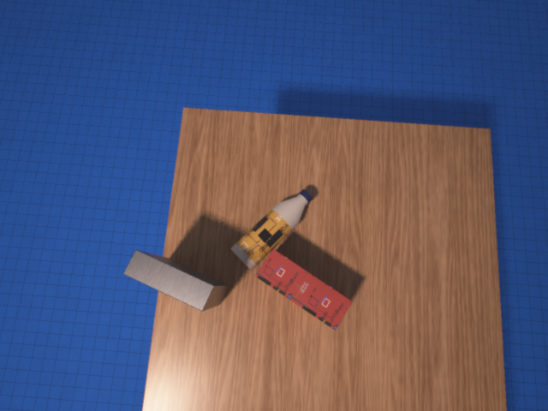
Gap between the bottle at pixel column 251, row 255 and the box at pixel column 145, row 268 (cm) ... 5.6 cm
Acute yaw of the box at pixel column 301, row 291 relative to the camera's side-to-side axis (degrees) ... 34 deg
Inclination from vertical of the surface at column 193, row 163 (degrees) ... 90 deg
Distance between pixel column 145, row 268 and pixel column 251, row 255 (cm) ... 21.1 cm
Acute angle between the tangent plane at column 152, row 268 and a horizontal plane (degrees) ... 0 deg
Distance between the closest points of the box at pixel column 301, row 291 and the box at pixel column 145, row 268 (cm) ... 6.2 cm
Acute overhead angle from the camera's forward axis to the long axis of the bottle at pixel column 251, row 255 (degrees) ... 44 deg
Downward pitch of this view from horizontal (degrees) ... 78 deg
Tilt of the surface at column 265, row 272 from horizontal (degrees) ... 0 deg
